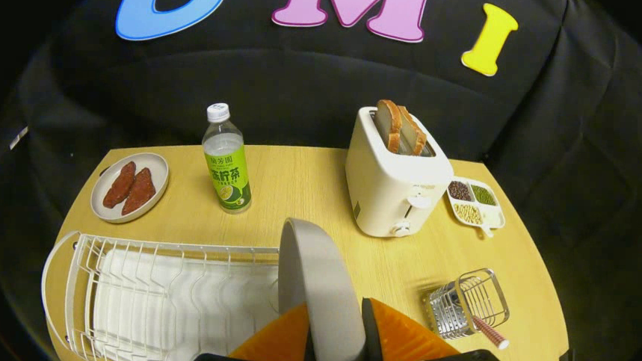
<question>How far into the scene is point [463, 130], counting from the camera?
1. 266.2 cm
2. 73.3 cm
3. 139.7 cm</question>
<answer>2. 73.3 cm</answer>
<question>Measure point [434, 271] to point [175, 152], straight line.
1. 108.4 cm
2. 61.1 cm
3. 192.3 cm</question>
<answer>2. 61.1 cm</answer>
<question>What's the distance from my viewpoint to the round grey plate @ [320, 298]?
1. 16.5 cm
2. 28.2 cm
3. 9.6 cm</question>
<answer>3. 9.6 cm</answer>
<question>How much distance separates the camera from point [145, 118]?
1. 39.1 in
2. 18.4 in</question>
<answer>2. 18.4 in</answer>
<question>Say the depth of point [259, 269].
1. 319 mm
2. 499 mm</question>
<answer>1. 319 mm</answer>
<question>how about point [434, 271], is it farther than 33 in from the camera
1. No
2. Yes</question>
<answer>1. No</answer>
